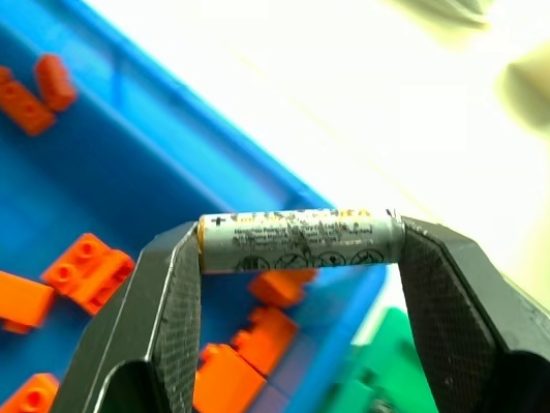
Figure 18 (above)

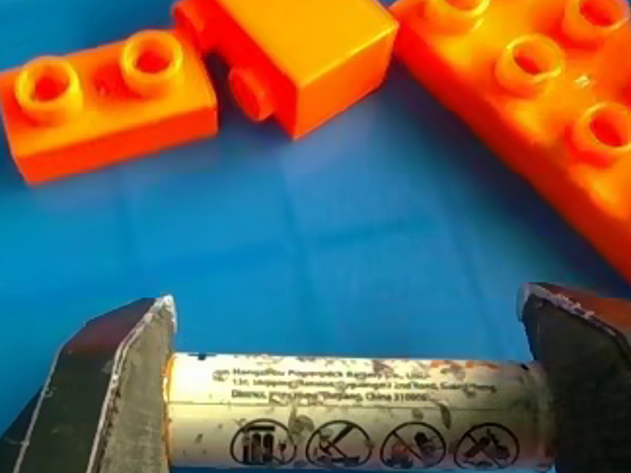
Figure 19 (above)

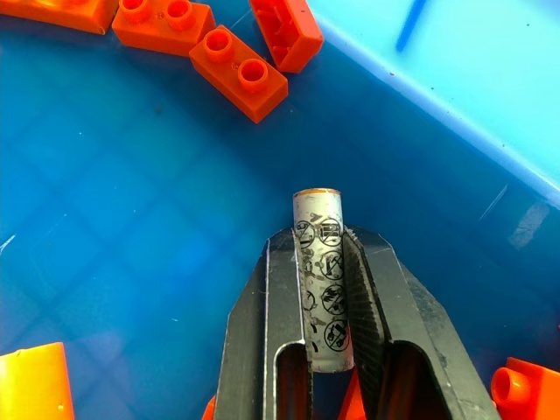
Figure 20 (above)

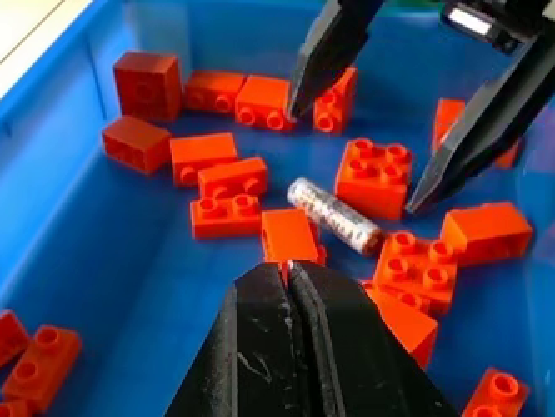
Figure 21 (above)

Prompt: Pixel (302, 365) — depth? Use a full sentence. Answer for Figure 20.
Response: The distance between the camera and pixel (302, 365) comes out to 61 millimeters.

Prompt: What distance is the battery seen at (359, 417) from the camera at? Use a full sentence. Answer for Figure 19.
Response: The camera sees the battery seen at (359, 417) at a depth of 91 millimeters.

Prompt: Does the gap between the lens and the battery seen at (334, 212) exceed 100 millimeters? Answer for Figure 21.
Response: yes

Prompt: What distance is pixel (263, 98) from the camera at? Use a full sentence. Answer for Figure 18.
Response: Looking through the camera, pixel (263, 98) is about 282 millimeters away.

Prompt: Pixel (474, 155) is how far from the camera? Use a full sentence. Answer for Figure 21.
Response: Pixel (474, 155) sits 257 millimeters from the camera.

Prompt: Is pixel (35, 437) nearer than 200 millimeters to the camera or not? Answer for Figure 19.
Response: yes

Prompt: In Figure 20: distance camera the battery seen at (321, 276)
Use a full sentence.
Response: The depth of the battery seen at (321, 276) is 88 millimeters.

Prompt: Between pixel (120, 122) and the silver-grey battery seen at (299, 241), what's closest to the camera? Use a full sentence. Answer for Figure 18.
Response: Measured from the camera, the closer of pixel (120, 122) and the silver-grey battery seen at (299, 241) is the silver-grey battery seen at (299, 241).

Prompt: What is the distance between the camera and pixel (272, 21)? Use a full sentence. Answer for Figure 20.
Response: From where the picture was taken, pixel (272, 21) is about 111 millimeters away.

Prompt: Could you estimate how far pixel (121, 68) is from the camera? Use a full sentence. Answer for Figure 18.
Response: Looking through the camera, pixel (121, 68) is about 202 millimeters away.

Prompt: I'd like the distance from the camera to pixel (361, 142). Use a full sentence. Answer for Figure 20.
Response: Pixel (361, 142) has a depth from the camera of 107 millimeters.

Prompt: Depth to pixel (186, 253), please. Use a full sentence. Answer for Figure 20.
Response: As far as I can tell, pixel (186, 253) is 101 millimeters from the camera.

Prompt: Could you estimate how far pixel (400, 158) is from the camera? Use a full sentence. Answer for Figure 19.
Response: Along the camera's viewing axis, pixel (400, 158) is 119 millimeters out.

